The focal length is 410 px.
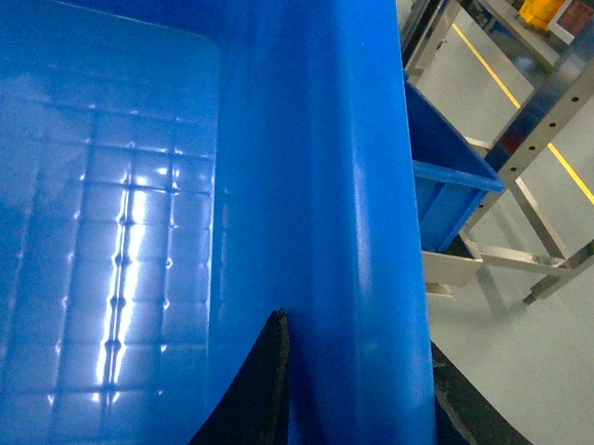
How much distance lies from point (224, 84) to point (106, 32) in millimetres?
76

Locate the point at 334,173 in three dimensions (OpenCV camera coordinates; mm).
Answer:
(8, -10, 82)

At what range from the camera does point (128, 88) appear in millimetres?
235

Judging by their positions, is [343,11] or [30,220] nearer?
[343,11]

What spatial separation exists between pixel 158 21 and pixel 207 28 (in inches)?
1.16

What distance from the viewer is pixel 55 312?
0.192 metres

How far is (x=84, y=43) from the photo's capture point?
0.235m

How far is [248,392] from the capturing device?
67 millimetres

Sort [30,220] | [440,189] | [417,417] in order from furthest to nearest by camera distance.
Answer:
[440,189] → [30,220] → [417,417]

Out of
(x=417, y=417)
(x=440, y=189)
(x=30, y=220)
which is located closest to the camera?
(x=417, y=417)

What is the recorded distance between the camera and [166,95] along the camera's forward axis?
239 mm

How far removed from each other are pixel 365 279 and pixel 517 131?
820 millimetres

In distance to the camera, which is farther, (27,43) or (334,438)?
(27,43)

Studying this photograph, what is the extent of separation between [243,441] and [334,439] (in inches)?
0.76

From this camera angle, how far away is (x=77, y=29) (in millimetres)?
237

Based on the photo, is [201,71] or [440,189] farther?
[440,189]

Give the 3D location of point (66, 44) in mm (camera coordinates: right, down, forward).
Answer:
(-128, -99, 232)

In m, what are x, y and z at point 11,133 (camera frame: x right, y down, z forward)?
(-0.144, -0.045, 0.210)

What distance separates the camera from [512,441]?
0.059m

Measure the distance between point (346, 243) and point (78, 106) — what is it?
0.207 metres

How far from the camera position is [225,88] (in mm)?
235

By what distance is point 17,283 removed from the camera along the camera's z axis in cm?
19.2
